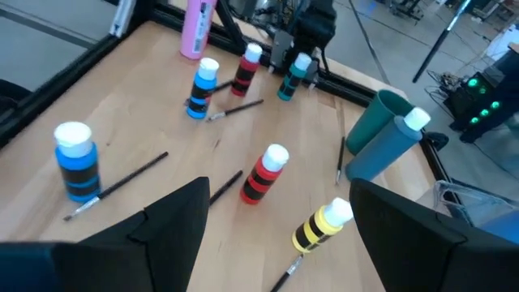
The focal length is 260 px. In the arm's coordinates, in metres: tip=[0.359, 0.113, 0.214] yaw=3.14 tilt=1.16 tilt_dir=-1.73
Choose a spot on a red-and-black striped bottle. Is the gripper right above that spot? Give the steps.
Red-and-black striped bottle: pixel (263, 173)
Spot straight below the gripper: below the image
Error right in the image ≈ 0.051 m
Error up in the image ≈ 0.137 m
Image right, in the arm's axes = (cos(yaw), sin(yaw)) = (cos(3.14), sin(3.14)) = (-1.000, 0.002)
Image up, in the arm's axes = (-sin(yaw), cos(yaw)) = (-0.002, -1.000)
Move = error right · image right + error up · image up = 0.051 · (-1.000, 0.002) + 0.137 · (-0.002, -1.000) = (-0.051, -0.137) m
New position = tip + move = (0.359, 0.113) + (-0.051, -0.137) = (0.308, -0.024) m
Length of the move = √((-0.051)² + (-0.137)²) = 0.146 m
Lined up (within 0.02 m)? 0.146 ≥ 0.02, so no
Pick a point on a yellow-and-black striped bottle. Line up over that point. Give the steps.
Yellow-and-black striped bottle: pixel (321, 225)
Spot straight below the gripper: below the image
Error right in the image ≈ 0.123 m
Error up in the image ≈ 0.082 m
Image right, in the arm's axes = (cos(yaw), sin(yaw)) = (cos(3.14), sin(3.14)) = (-1.000, 0.002)
Image up, in the arm's axes = (-sin(yaw), cos(yaw)) = (-0.002, -1.000)
Move = error right · image right + error up · image up = 0.123 · (-1.000, 0.002) + 0.082 · (-0.002, -1.000) = (-0.123, -0.082) m
New position = tip + move = (0.359, 0.113) + (-0.123, -0.082) = (0.236, 0.031) m
Length of the move = √((-0.123)² + (-0.082)²) = 0.148 m
Already lined up (within 0.02 m)? 0.148 ≥ 0.02, so no
